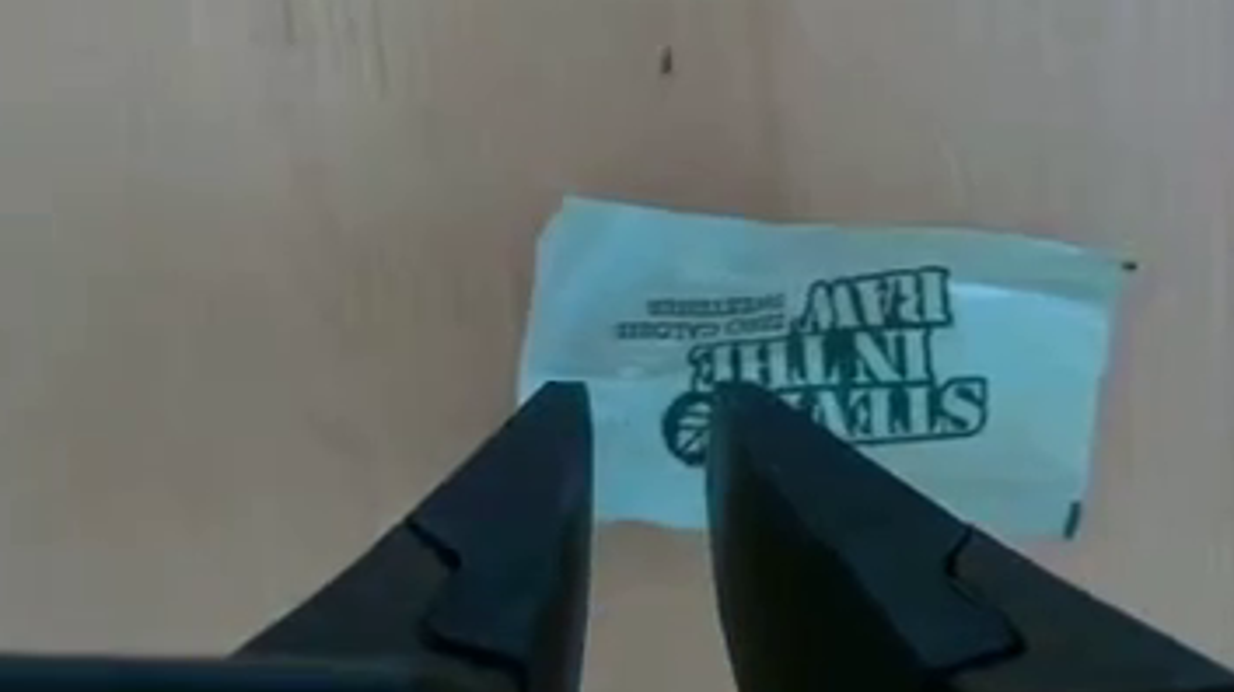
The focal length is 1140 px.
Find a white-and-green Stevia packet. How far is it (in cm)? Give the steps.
Location: (924, 330)
Edge pixels: (524, 354), (1095, 400)
Size in the image = sqrt((1095 - 524)^2 + (400 - 354)^2) = 573 px
True size ≈ 5.9 cm
Distance from the camera = focal length * true size / size in the image = 1140 * 5.9 / 573 = 11.7 cm
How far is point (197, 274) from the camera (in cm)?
11.8
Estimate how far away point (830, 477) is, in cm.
8.3
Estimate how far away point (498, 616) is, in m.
0.063
